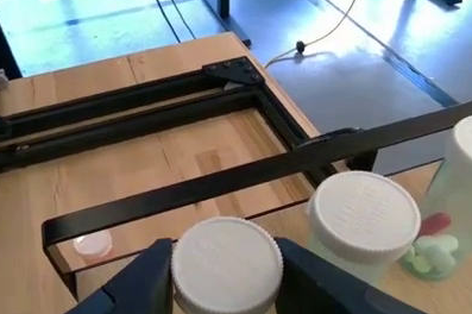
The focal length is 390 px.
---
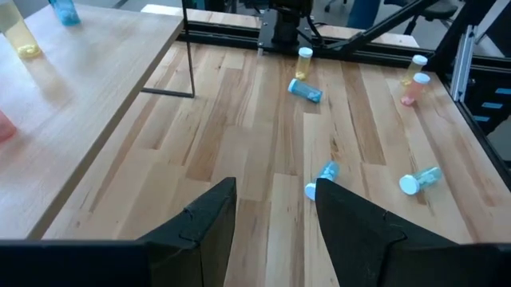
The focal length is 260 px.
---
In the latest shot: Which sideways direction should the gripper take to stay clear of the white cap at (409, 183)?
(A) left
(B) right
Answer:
A
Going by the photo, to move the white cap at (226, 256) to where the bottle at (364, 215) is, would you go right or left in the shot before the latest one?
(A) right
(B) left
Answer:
A
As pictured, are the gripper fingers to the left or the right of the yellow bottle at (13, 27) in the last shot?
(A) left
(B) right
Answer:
B
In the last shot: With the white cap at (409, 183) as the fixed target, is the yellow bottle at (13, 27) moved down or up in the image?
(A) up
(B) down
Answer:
B
